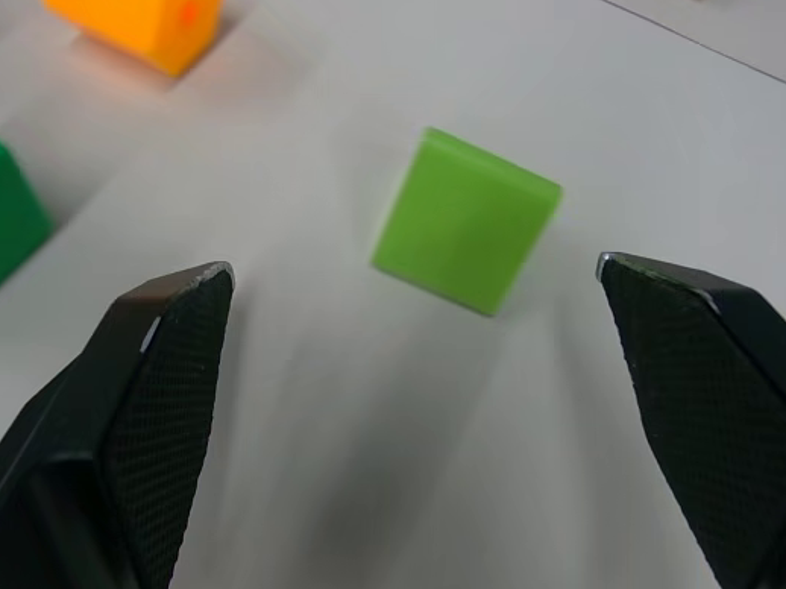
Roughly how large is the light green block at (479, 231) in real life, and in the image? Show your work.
True size ≈ 2.7 cm
Edge pixels: (397, 194), (529, 254)
Size in pixels = √((529 - 397)² + (254 - 194)²) = 145 px
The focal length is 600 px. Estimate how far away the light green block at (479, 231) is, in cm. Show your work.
Distance from the camera = focal length · true size / size in pixels = 600 · 2.7 / 145 = 11.2 cm
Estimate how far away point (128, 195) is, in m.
0.123
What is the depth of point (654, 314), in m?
0.085
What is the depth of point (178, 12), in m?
0.126
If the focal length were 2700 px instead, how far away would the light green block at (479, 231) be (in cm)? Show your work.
Distance from the camera = focal length · true size / size in pixels = 2700 · 2.7 / 145 = 50.3 cm
